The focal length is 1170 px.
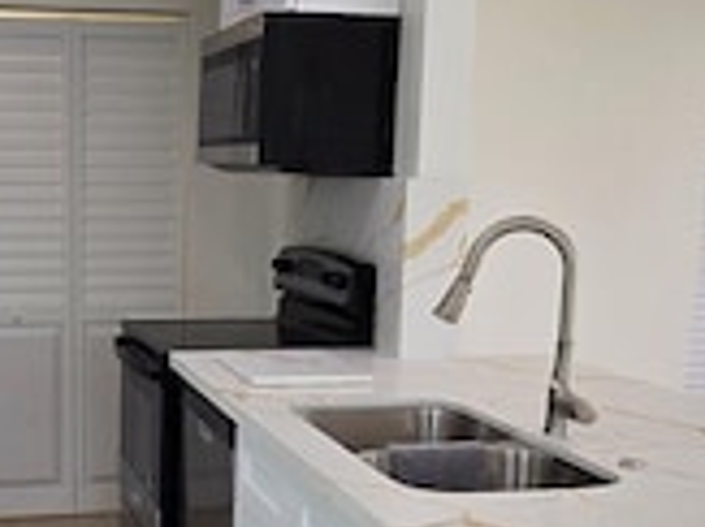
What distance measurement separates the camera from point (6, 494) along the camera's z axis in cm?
436

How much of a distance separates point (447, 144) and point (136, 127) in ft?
5.41

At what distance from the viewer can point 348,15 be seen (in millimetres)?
3153

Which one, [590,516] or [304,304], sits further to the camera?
[304,304]

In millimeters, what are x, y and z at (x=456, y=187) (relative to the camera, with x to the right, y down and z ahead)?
(247, -187, 3194)

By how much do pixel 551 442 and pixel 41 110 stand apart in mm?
2771

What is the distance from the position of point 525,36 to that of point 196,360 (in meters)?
3.87

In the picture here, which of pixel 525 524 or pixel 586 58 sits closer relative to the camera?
pixel 525 524

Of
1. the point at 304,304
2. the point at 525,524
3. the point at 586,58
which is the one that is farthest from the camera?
the point at 586,58

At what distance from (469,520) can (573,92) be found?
200 inches

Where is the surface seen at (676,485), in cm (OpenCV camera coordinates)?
(48, 35, 187)

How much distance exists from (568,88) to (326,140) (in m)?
3.51

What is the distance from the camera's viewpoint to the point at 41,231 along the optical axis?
170 inches

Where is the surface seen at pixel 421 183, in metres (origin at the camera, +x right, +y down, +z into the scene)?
(0.16, -0.20, 3.15)

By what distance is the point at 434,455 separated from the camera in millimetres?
2337

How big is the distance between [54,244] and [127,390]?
1048 mm

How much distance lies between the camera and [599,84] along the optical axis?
6474 millimetres

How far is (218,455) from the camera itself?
2.61 metres

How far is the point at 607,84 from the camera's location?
649 centimetres

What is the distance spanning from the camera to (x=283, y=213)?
4342 mm

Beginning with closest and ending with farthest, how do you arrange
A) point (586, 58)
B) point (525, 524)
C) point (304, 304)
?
1. point (525, 524)
2. point (304, 304)
3. point (586, 58)

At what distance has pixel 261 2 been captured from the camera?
3.31 meters
